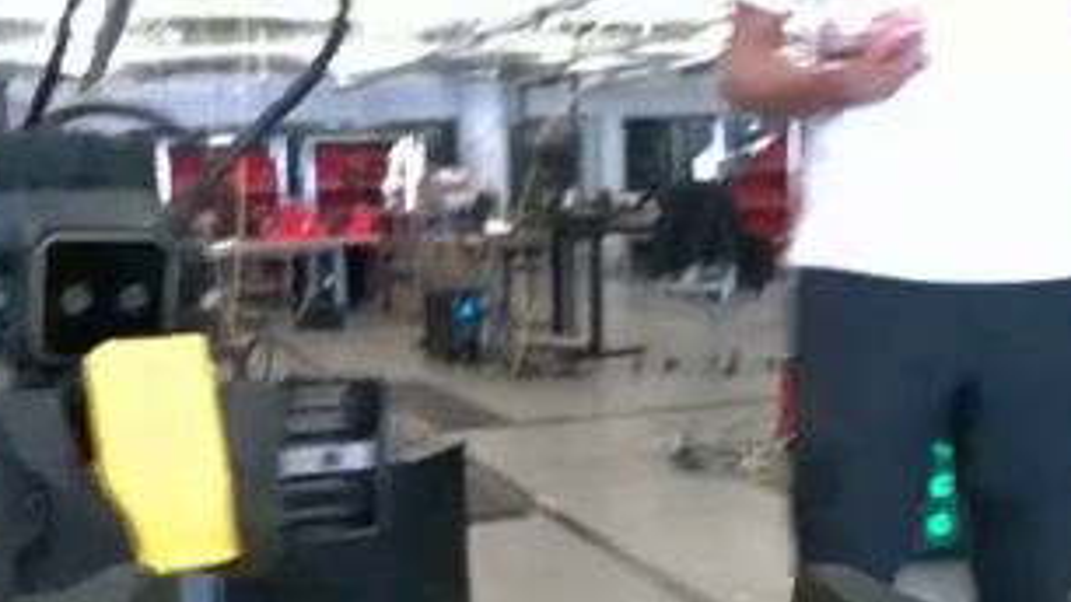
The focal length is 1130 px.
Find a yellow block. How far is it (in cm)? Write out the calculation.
Position in the image: (152, 376)
Edges: (144, 339), (178, 571)
Apparent size = sqrt((178 - 144)**2 + (571 - 339)**2) = 234 px
Actual size ~ 6.2 cm
Distance = focal length * actual size / apparent size = 1130 * 6.2 / 234 = 29.9 cm
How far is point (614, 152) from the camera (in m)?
5.688
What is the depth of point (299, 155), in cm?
555.3
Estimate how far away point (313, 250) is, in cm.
567.8
